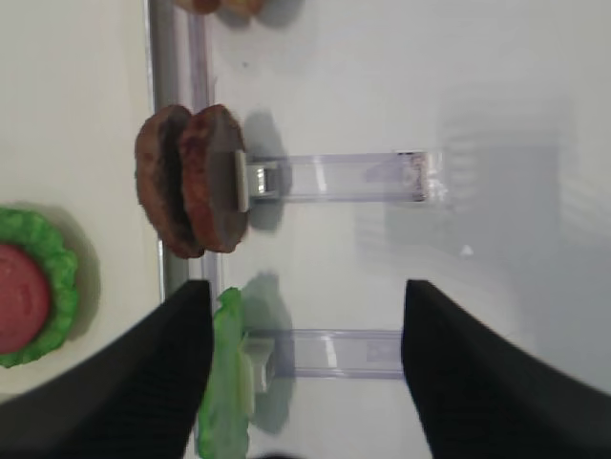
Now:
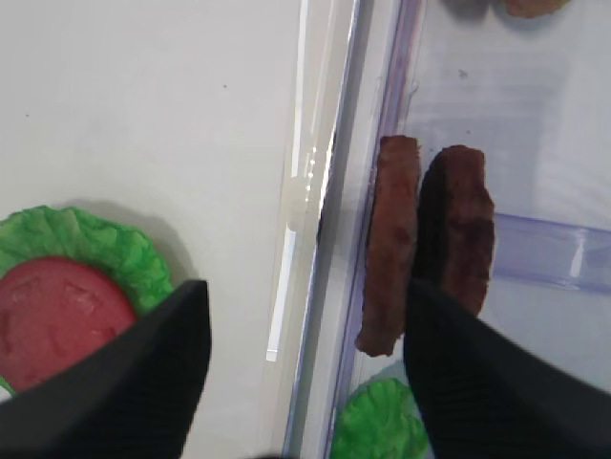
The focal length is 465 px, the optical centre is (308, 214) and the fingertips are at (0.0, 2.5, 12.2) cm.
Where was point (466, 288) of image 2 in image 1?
[191, 182]
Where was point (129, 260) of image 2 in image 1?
[33, 235]
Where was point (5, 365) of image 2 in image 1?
out of view
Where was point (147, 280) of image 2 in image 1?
[47, 248]
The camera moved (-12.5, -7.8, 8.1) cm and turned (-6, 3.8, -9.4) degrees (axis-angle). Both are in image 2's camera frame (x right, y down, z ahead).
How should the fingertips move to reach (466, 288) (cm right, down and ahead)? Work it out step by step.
In image 1: (191, 182)
Lens distortion: small
Corrected for the turn = (191, 182) rotated by (6, -3.8, 9.4) degrees = (167, 110)
Disparity in x = 167 - 466 = -299 px
Pixels from centre = 167 - 308 = -141 px
Depth = (focal length * move right - pixels from centre * move ahead) / disparity = (465 * (-12.5) - (-141) * 8.1) / (-299) = (-5812.5 - (-1142.1)) / (-299) = -4670.4 / (-299) = 15.6 cm
Right of the camera = (x - centre x) * depth / focal length = (466 - 308) * 15.6 / 465 = 5.3 cm
Down from the camera = (y - centre y) * depth / focal length = (288 - 214) * 15.6 / 465 = 2.5 cm
From the fingertips = (right, down, depth) - fingertips = (5.3, 2.5, 15.6) - (0.0, 2.5, 12.2) = (5.3, 0.0, 3.4) cm
Between the fingers? no
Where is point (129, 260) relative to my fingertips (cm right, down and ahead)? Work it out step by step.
In image 1: (33, 235)
Lens distortion: small
Corrected for the turn = (33, 235) rotated by (6, -3.8, 9.4) degrees = (-8, 136)
Disparity in x = -8 - 129 = -137 px
Pixels from centre = -8 - 308 = -316 px
Depth = (focal length * move right - pixels from centre * move ahead) / disparity = (465 * (-12.5) - (-316) * 8.1) / (-137) = (-5812.5 - (-2559.6)) / (-137) = -3252.9 / (-137) = 23.7 cm
Right of the camera = (x - centre x) * depth / focal length = (129 - 308) * 23.7 / 465 = -9.1 cm
Down from the camera = (y - centre y) * depth / focal length = (260 - 214) * 23.7 / 465 = 2.3 cm
From the fingertips = (right, down, depth) - fingertips = (-9.1, 2.3, 23.7) - (0.0, 2.5, 12.2) = (-9.1, -0.2, 11.5) cm
Between the fingers? no
